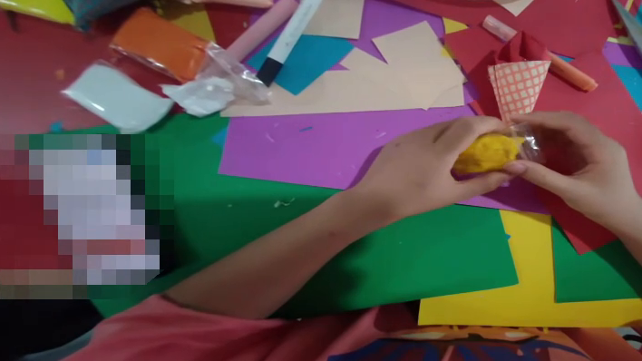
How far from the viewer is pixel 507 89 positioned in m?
0.184

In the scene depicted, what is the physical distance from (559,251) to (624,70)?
22.5cm

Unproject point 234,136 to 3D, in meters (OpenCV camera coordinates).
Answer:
(-0.067, -0.052, 0.317)

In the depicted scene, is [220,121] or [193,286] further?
[220,121]

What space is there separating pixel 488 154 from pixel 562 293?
19.9 cm

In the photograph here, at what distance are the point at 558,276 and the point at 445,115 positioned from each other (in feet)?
0.732

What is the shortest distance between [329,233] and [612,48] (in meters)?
0.315

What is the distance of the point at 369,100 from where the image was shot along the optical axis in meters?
0.262

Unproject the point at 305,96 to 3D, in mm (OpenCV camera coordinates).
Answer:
(-11, -97, 287)

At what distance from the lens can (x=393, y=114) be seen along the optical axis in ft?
0.832

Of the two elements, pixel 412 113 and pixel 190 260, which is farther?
pixel 190 260

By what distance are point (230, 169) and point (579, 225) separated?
321 mm

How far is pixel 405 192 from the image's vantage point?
0.188m

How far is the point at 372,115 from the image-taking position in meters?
0.262

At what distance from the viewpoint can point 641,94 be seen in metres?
0.161

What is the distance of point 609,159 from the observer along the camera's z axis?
0.122 meters

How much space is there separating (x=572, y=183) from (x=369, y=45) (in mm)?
227

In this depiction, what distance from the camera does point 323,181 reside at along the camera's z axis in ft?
0.927

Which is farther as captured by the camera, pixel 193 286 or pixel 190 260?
pixel 190 260

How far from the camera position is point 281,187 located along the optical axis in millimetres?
301

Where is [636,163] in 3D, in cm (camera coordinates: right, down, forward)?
(26.1, -2.1, 16.6)
